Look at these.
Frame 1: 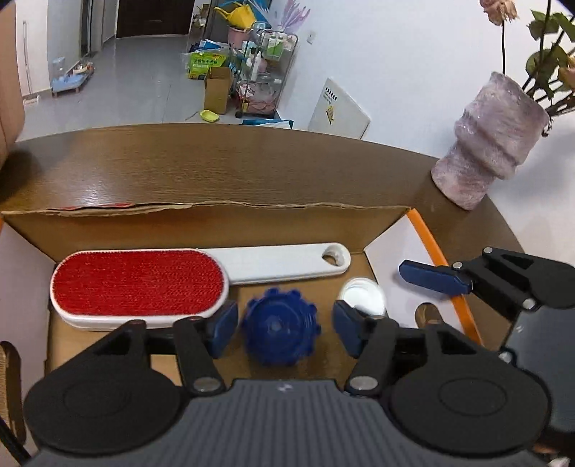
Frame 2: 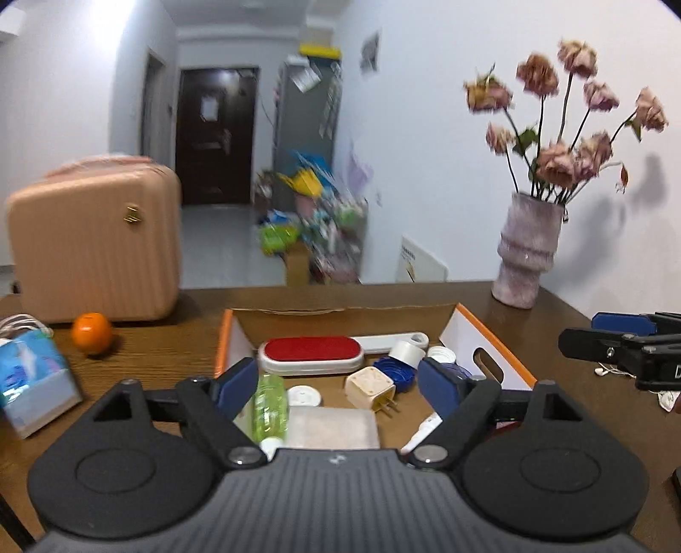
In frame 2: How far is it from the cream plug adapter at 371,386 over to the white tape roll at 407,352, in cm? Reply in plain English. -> roughly 7.8 centimeters
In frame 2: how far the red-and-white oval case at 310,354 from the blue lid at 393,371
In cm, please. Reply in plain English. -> approx 10.4 centimeters
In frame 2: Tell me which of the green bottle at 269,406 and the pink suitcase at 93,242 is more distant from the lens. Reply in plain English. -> Probably the pink suitcase.
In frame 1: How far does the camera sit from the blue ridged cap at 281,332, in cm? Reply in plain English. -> Its depth is about 16.5 centimeters.
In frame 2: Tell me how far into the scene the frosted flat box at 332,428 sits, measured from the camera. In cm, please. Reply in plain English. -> Around 26.1 centimeters.
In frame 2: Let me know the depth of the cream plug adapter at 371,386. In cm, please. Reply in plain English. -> I'd say 33.3 centimeters.
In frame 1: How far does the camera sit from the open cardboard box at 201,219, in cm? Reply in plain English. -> Depth: 16.5 centimeters.
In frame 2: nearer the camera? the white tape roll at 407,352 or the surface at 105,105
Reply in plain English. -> The white tape roll at 407,352 is in front.
